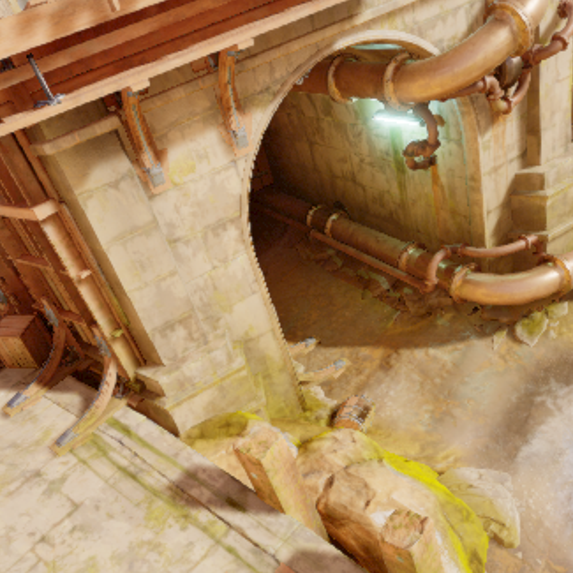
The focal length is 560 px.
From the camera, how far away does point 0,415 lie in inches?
313

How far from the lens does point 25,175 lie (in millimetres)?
6450

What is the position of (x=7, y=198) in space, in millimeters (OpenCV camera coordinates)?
(-3262, -967, 6946)

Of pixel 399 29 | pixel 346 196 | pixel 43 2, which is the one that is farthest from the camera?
pixel 346 196

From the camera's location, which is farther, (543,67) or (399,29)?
(543,67)

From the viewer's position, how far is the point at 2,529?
632cm

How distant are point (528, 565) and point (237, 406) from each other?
429 centimetres

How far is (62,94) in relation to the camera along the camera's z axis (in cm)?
592

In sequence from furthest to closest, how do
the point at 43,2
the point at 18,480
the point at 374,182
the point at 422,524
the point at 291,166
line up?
the point at 291,166 → the point at 374,182 → the point at 18,480 → the point at 43,2 → the point at 422,524

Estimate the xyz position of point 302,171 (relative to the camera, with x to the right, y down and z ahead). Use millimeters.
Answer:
(424, -2804, 15260)

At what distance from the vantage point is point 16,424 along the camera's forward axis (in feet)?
25.5

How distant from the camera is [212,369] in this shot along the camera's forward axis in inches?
299

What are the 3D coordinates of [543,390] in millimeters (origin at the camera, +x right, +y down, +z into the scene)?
(4200, 1730, 8970)

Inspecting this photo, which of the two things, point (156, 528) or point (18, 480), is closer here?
point (156, 528)

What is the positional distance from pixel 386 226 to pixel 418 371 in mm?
3869

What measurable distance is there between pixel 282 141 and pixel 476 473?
10.4 meters

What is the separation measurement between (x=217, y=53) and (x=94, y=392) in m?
4.68

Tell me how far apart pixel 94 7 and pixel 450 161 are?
20.6 ft

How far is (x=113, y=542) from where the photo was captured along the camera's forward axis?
5.97m

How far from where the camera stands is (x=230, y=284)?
7.88m

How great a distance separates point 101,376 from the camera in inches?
331

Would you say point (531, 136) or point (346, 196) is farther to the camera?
point (346, 196)

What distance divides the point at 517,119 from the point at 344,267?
518 cm
